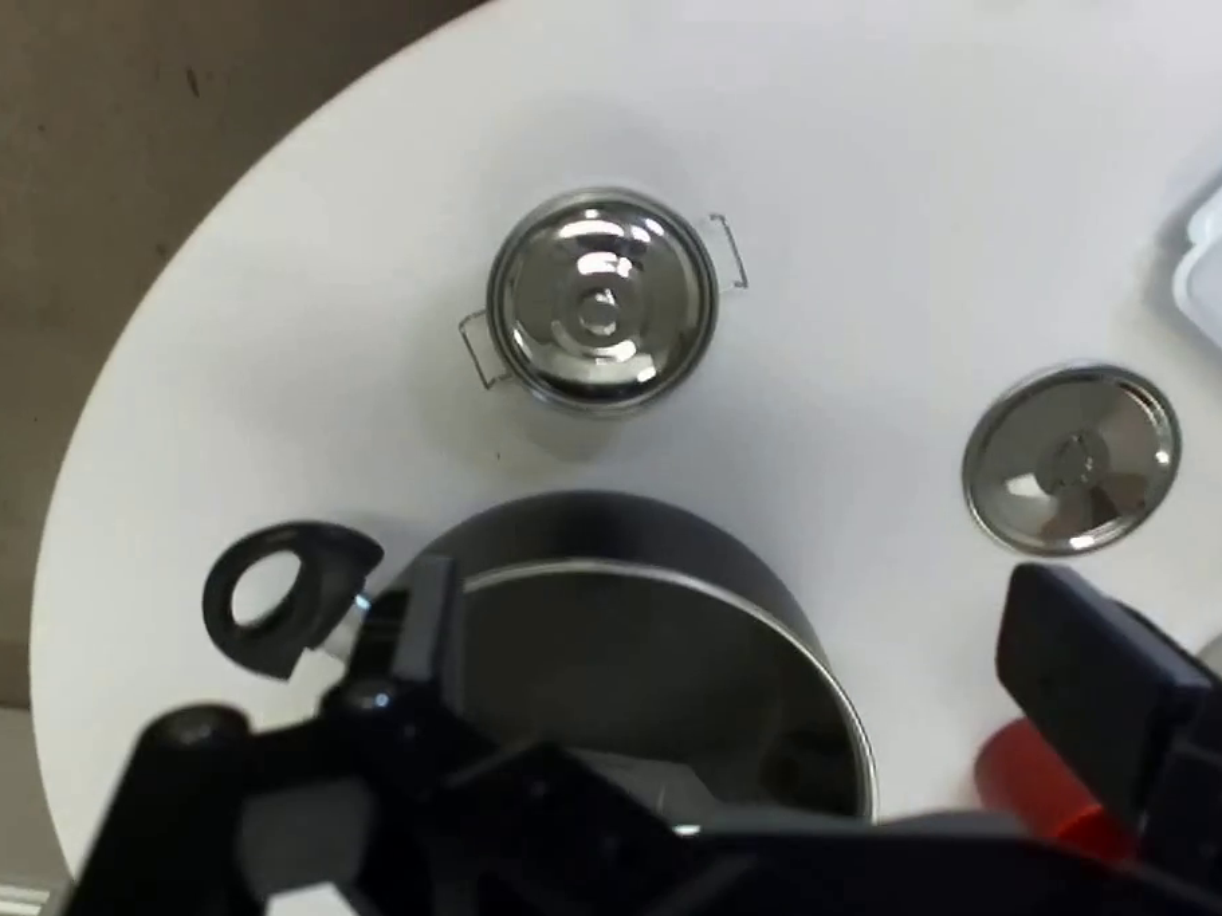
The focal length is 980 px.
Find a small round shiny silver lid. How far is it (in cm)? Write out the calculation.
Location: (604, 290)
Opposite edges: (485, 292), (714, 306)
Size in pixels = sqrt((714 - 485)^2 + (306 - 292)^2) = 229 px
True size ≈ 9.7 cm
Distance from the camera = focal length * true size / size in pixels = 980 * 9.7 / 229 = 41.5 cm
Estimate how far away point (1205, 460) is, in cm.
46.7
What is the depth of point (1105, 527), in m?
0.475
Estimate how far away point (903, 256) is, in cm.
44.5
